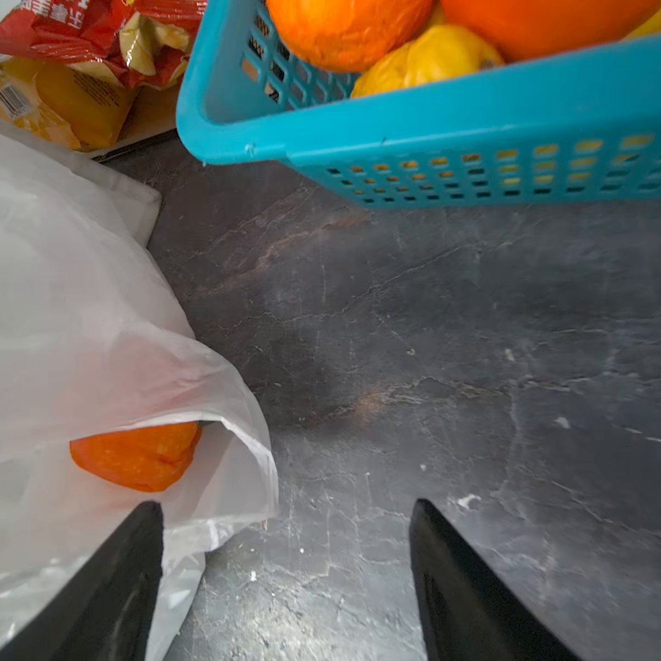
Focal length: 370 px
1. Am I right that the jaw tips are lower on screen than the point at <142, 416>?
yes
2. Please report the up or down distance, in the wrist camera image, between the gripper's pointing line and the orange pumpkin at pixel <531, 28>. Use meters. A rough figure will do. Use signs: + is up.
0.11
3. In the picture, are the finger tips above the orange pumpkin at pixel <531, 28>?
no
